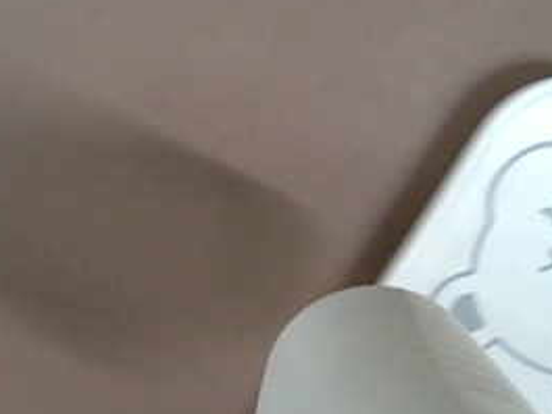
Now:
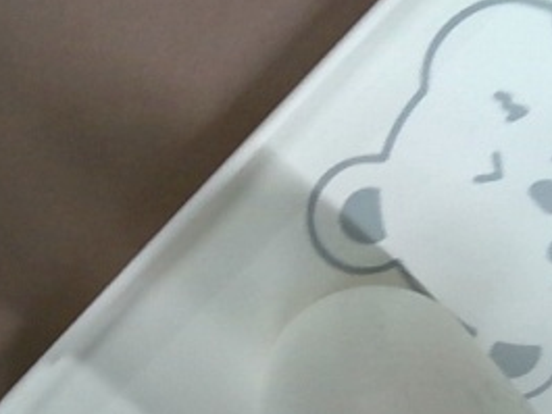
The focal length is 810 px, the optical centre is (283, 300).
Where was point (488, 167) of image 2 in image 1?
[548, 259]
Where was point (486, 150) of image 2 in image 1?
[545, 249]
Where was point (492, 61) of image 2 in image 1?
[535, 189]
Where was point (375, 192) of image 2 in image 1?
[472, 295]
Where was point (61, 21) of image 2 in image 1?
[236, 235]
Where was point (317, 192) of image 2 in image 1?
[431, 305]
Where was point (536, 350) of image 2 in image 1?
out of view
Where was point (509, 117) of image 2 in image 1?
out of view
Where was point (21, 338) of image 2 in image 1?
out of view
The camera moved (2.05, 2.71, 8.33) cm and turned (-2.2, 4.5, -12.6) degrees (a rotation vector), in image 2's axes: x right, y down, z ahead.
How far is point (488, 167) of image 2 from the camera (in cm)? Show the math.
In image 1: (548, 259)
Lens distortion: small
Corrected for the turn = (548, 259) rotated by (2.2, -4.5, 12.6) degrees = (486, 280)
Disparity in y = 280 − 167 = 113 px
Pixels from centre = 280 − 300 = -20 px
Depth = (focal length × move down − pixels from centre × move ahead) / disparity = (810 × 2.71 − (-20) × 8.33) / 113 = (2195.1 − (-166.6)) / 113 = 2361.7 / 113 = 20.9 cm
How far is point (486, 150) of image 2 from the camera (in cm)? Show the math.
In image 1: (545, 249)
Lens distortion: small
Corrected for the turn = (545, 249) rotated by (2.2, -4.5, 12.6) degrees = (485, 270)
Disparity in y = 270 − 150 = 120 px
Pixels from centre = 270 − 300 = -30 px
Depth = (focal length × move down − pixels from centre × move ahead) / disparity = (810 × 2.71 − (-30) × 8.33) / 120 = (2195.1 − (-249.9)) / 120 = 2445 / 120 = 20.4 cm
